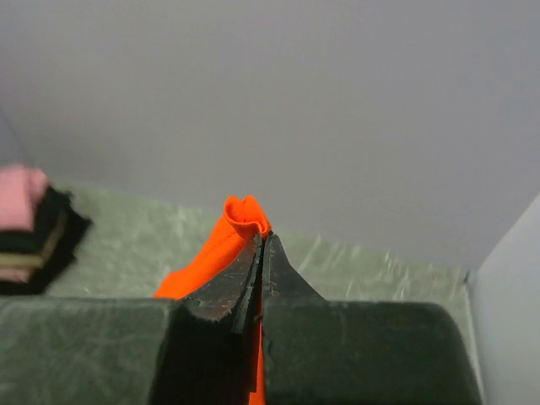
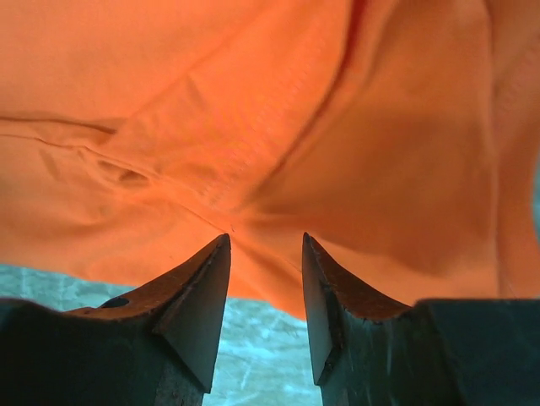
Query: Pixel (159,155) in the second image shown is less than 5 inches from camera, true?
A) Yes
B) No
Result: B
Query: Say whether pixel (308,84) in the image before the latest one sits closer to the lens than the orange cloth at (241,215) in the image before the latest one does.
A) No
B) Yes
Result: A
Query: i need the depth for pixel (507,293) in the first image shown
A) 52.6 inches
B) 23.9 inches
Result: B
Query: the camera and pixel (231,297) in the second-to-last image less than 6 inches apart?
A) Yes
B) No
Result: A
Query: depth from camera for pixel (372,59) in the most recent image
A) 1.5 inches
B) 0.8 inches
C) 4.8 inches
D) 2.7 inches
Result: C
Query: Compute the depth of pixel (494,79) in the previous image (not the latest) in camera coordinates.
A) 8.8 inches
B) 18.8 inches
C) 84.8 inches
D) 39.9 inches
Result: B
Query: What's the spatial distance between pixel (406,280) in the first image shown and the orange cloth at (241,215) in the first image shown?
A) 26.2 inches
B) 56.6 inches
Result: A
